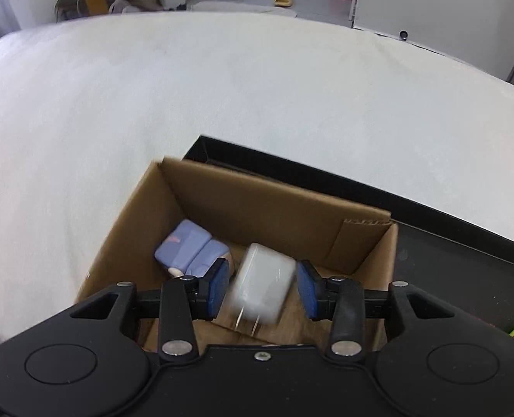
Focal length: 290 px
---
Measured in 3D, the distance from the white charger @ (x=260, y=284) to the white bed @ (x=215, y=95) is 27.0 cm.
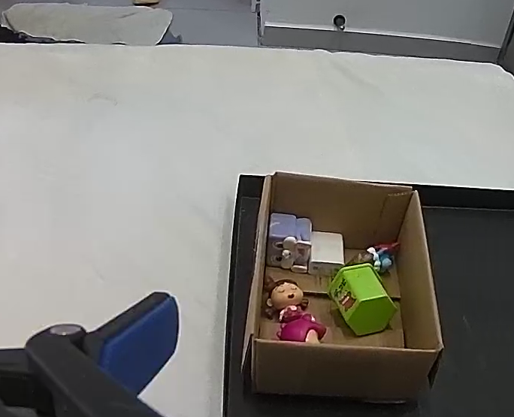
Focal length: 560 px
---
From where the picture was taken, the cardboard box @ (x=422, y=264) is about 49.3 cm away.
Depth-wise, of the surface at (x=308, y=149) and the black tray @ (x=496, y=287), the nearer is the black tray @ (x=496, y=287).
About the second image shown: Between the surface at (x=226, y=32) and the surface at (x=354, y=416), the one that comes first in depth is the surface at (x=354, y=416).
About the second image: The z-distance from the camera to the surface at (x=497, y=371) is 51.2 cm.
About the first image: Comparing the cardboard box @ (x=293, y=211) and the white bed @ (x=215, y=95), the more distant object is the white bed.
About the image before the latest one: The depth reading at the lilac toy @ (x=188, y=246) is 20.4 cm.
